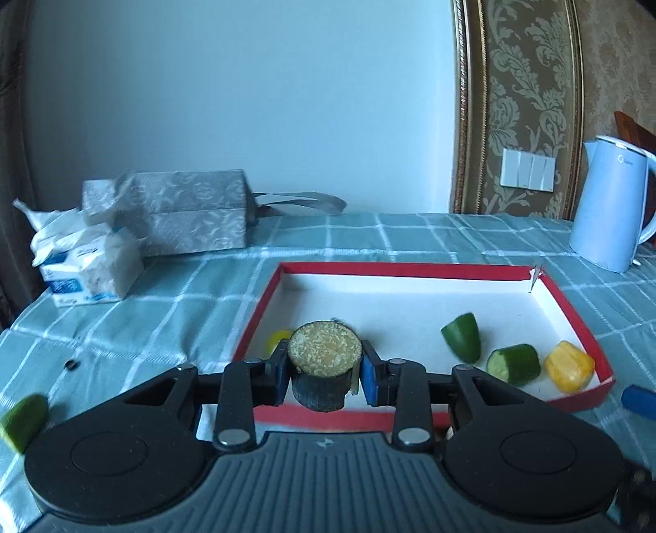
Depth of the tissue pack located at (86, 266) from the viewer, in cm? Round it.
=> 29cm
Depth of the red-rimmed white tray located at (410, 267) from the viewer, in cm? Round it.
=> 33cm
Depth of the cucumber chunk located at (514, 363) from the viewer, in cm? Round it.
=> 20cm
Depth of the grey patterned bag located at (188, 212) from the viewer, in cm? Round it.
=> 42cm
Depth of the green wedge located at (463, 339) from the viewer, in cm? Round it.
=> 24cm
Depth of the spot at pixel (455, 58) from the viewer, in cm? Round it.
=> 48cm
